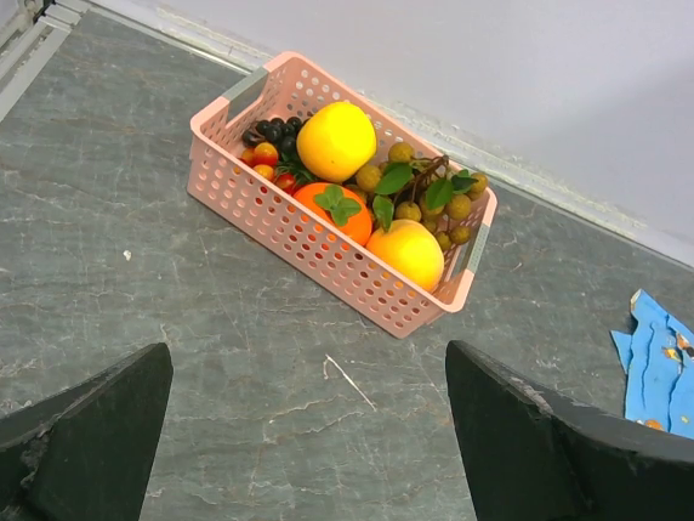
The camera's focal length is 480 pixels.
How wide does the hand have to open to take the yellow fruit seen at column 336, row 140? 8.0 centimeters
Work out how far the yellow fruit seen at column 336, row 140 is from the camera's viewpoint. 47.3 centimeters
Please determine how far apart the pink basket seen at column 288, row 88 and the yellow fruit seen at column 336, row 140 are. 14.0 centimeters
